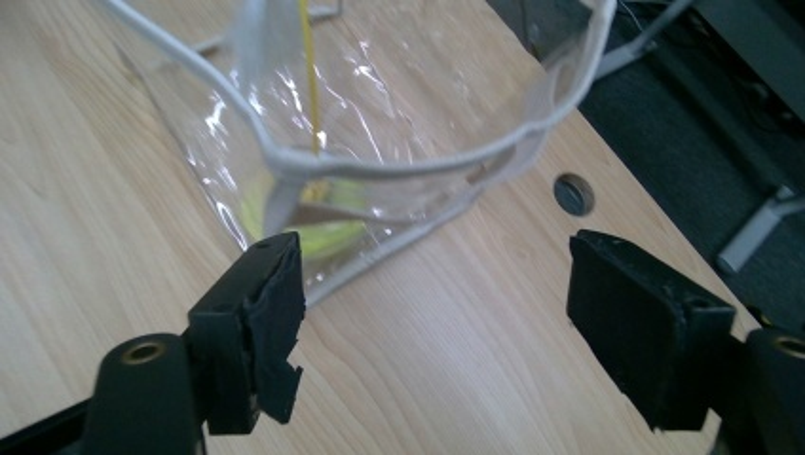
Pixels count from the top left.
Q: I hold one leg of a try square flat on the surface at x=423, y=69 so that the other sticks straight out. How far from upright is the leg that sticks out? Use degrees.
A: 0
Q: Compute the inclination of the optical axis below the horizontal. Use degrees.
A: 65
